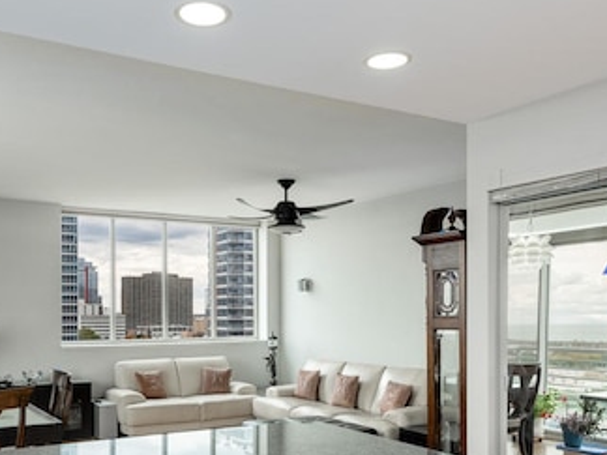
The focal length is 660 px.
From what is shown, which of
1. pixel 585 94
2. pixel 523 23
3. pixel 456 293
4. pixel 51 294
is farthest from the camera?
pixel 51 294

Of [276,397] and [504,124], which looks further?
[276,397]

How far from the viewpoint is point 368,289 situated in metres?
7.43

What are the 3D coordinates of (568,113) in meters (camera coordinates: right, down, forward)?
(1.19, -0.50, 3.21)

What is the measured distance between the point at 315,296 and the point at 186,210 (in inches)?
75.7

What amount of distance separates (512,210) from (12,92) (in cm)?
276

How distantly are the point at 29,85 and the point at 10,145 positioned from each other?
1.40 metres

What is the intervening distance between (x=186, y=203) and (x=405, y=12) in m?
5.24

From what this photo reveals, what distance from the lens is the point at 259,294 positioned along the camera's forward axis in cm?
888

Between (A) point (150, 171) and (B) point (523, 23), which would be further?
(A) point (150, 171)

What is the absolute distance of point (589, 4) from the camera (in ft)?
7.69

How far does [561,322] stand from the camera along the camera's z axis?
3.20 meters

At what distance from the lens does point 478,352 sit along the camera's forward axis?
3.49 m

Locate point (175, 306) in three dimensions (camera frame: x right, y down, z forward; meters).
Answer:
(-1.65, 1.01, 8.23)

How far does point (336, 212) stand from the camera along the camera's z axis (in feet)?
25.9

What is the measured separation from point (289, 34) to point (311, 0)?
25 centimetres

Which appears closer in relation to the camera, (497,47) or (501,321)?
(497,47)

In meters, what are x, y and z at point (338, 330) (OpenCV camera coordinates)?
(0.40, 1.24, 7.81)

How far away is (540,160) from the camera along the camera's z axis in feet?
10.8

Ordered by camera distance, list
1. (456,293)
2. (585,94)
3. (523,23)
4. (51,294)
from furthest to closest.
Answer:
(51,294)
(456,293)
(585,94)
(523,23)

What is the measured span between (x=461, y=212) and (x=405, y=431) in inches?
85.5

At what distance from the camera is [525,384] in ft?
11.0

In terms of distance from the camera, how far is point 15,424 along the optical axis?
3563 millimetres
